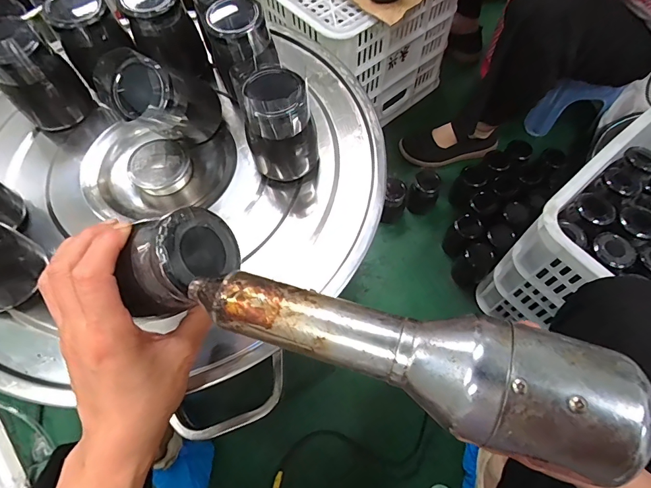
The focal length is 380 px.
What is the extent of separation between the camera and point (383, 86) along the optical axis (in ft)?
2.98

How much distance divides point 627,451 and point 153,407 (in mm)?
240

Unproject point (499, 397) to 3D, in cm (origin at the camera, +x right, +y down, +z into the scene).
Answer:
(6.9, 6.1, 14.8)

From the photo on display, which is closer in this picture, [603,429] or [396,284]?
[603,429]

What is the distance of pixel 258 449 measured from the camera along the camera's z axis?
0.67 m

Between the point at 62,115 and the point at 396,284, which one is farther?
the point at 396,284

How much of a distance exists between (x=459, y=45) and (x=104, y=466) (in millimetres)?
1253

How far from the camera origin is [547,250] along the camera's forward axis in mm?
530

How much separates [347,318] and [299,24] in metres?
0.75

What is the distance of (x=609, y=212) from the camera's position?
56.7 centimetres

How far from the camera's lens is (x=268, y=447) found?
2.200 feet

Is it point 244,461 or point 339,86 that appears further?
point 244,461

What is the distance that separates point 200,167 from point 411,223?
1.814 ft

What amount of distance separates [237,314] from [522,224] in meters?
0.75

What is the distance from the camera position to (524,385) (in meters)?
0.15

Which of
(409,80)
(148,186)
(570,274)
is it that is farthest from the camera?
(409,80)

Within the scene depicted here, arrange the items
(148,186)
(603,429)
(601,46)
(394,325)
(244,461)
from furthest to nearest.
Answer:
(601,46) → (244,461) → (148,186) → (394,325) → (603,429)

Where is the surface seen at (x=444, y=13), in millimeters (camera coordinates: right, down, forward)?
(280, -536, 879)

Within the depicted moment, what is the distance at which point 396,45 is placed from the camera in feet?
2.78

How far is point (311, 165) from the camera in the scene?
0.41 metres

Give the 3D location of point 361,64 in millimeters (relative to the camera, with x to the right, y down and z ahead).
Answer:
(78, -375, 803)

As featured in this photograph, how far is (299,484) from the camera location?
0.65 metres

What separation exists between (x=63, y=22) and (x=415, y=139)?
2.368 feet
